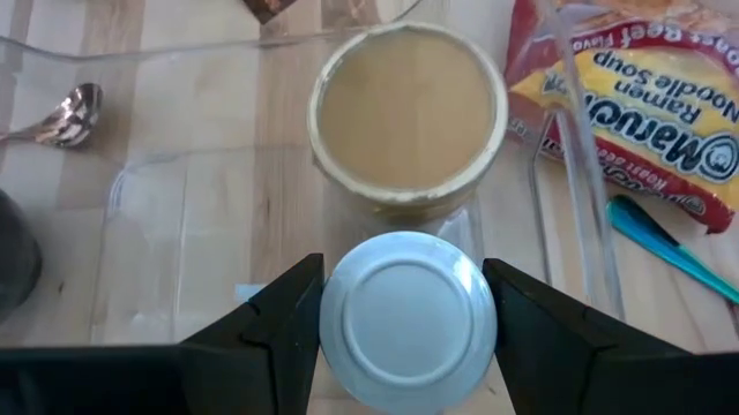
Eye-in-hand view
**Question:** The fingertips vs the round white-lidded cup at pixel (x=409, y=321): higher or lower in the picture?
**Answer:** higher

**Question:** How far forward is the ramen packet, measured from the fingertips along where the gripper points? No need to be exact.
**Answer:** around 10 cm

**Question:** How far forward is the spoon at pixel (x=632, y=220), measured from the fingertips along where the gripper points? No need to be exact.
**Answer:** around 9 cm

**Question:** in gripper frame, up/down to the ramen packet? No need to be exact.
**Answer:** up: 7 cm

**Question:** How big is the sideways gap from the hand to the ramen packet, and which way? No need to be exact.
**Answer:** right: 13 cm

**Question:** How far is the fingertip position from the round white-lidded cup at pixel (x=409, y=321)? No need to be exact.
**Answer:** around 2 cm

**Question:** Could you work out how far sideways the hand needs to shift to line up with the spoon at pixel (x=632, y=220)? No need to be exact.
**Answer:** right: 13 cm

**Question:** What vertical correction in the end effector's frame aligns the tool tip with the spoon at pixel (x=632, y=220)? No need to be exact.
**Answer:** down: 2 cm

